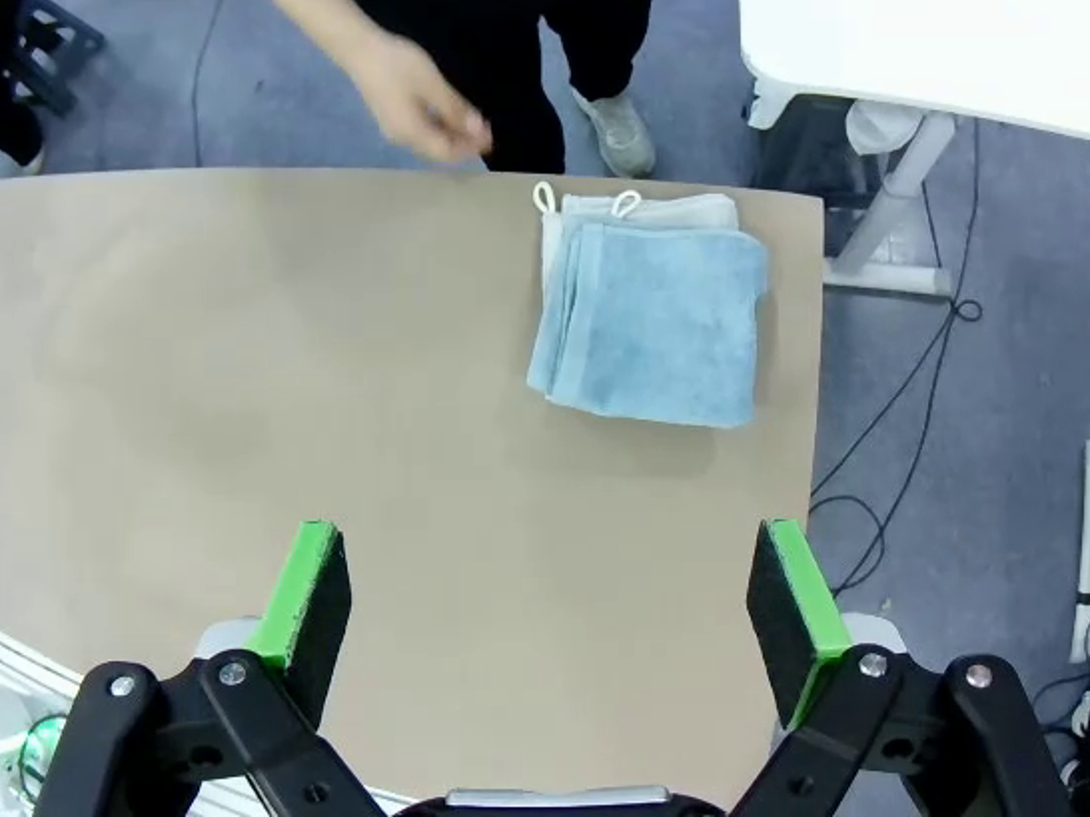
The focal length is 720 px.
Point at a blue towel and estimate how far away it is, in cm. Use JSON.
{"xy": [649, 326], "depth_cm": 56.7}
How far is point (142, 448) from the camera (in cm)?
69.7
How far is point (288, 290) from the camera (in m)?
0.703
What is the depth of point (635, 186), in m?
0.669
